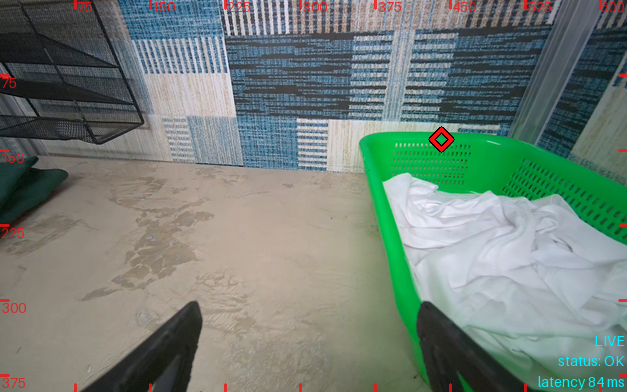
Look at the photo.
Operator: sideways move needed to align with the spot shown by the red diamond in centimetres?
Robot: From here, 23 centimetres to the right.
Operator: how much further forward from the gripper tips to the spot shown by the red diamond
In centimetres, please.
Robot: Close to 32 centimetres.
